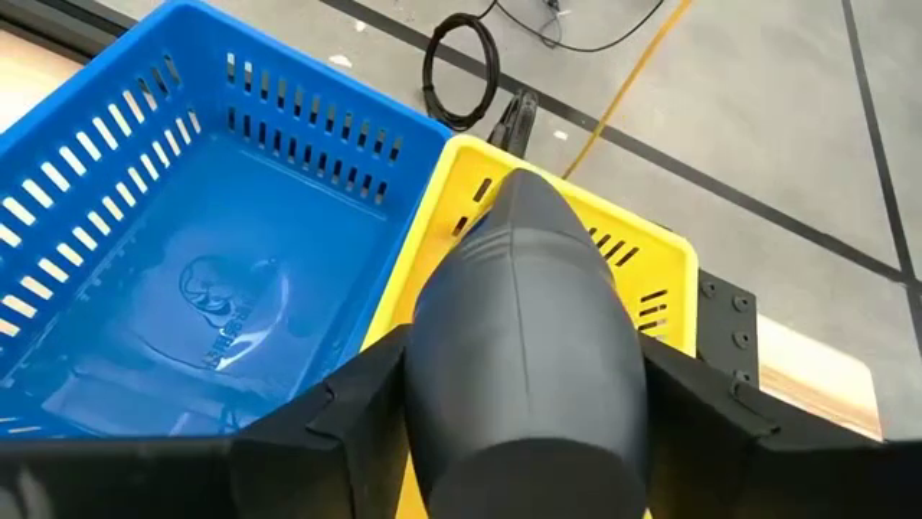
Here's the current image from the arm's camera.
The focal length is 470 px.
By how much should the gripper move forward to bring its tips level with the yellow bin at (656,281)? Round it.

Around 4 inches to go.

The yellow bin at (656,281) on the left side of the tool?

nope

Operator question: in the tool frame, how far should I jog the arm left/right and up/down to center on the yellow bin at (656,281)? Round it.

Shift 3 inches to the right and 1 inch down.

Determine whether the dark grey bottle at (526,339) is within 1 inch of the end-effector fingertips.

nope

